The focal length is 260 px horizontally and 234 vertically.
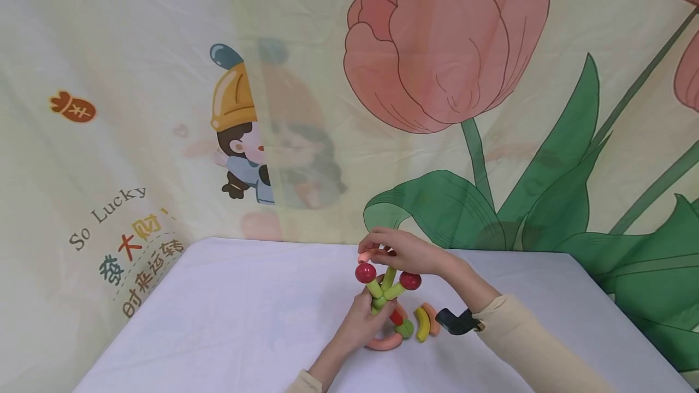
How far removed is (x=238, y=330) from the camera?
491mm

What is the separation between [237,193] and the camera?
0.596 meters

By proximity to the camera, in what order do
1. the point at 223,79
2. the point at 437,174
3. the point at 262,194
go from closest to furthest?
the point at 223,79 < the point at 437,174 < the point at 262,194

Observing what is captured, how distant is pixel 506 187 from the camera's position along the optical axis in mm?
568

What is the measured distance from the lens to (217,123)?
48.8 centimetres

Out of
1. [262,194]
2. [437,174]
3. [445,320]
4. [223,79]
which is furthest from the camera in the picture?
[262,194]

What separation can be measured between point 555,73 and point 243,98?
1.722ft

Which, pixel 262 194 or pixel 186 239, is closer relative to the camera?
pixel 262 194

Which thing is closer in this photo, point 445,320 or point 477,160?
point 445,320

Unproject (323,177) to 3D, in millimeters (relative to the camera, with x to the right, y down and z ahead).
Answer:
(-58, -46, 545)

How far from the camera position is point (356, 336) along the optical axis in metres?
0.396

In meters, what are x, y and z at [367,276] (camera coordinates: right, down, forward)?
(0.026, 0.140, 0.411)

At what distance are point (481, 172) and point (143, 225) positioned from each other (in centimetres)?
80.0

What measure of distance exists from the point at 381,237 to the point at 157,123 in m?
0.477

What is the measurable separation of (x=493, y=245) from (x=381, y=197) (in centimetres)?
34.2

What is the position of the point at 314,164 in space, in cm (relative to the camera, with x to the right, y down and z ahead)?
(-7.3, -7.4, 52.3)

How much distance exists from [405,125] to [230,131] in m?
0.336

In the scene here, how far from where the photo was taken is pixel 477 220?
0.626 metres

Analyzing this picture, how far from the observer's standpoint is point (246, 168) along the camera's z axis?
1.818ft

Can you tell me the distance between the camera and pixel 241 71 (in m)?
0.432

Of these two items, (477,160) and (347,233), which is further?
(347,233)

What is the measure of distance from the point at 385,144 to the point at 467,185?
0.701ft

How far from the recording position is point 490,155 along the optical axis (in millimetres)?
511
